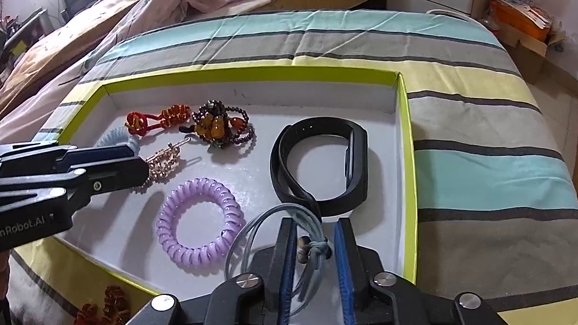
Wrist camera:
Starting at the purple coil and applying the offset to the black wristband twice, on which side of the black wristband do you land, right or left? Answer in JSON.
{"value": "right"}
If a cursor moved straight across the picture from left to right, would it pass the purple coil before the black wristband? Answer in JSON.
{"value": "yes"}
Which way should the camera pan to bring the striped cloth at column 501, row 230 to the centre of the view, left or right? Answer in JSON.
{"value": "right"}
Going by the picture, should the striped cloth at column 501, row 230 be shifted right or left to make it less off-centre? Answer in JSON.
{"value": "left"}
